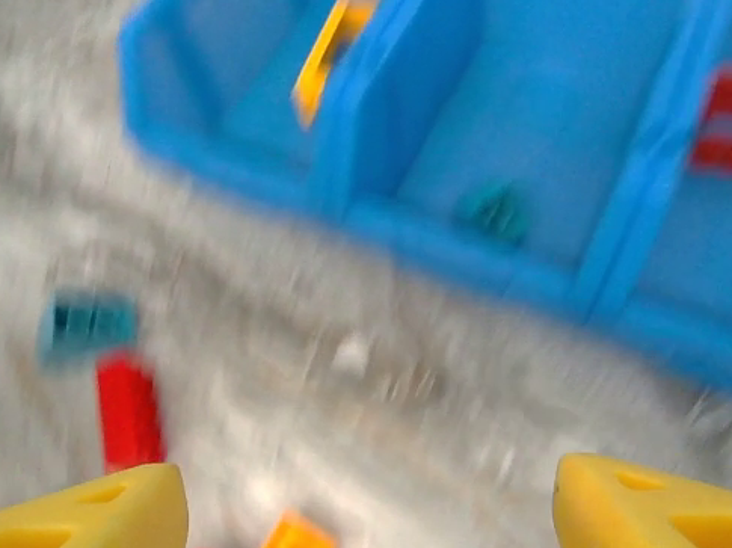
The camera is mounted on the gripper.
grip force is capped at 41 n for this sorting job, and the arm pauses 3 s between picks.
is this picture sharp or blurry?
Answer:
it's pretty blurry, especially on the floor area and the small pieces.
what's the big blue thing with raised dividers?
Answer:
it looks like a plastic tray or bin split into compartments.
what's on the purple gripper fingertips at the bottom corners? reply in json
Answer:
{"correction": "the gripper fingertips are yellow, not purple", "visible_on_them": "slots or cutouts"}
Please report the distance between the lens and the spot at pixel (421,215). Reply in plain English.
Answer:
The z-distance from the camera to the spot at pixel (421,215) is 388 mm.
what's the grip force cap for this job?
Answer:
the grip force is capped at 41 n.
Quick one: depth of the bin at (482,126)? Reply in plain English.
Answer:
The distance from the camera to the bin at (482,126) is 417 mm.
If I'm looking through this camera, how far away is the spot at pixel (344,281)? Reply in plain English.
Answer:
As far as I can tell, the spot at pixel (344,281) is 376 mm from the camera.
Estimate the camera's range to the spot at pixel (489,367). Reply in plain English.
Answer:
From the lens, the spot at pixel (489,367) is about 340 mm away.
